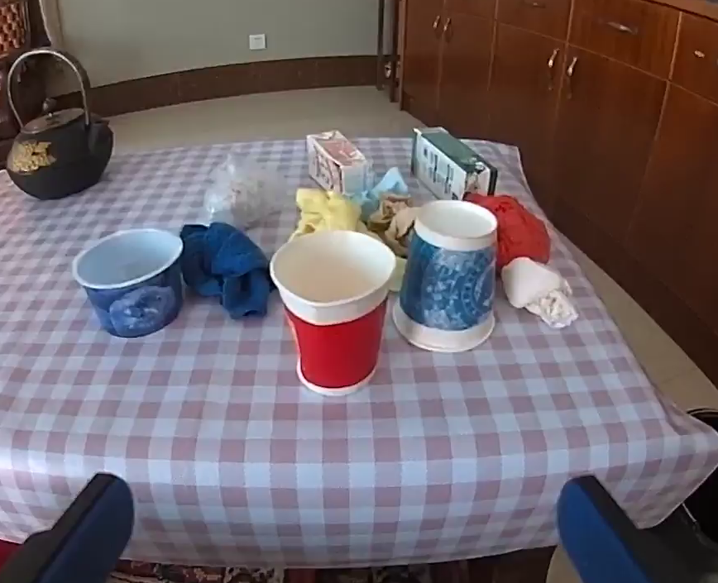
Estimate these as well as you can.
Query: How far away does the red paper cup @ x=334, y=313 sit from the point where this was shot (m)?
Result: 0.254 m
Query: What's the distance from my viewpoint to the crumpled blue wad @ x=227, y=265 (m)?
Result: 0.363 m
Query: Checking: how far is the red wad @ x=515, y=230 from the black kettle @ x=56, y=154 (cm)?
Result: 50.7 cm
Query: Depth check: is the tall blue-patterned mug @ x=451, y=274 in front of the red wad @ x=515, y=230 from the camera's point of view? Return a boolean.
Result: true
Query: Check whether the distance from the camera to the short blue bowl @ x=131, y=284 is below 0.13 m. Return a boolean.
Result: false
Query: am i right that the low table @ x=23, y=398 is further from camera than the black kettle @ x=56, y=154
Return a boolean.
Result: false
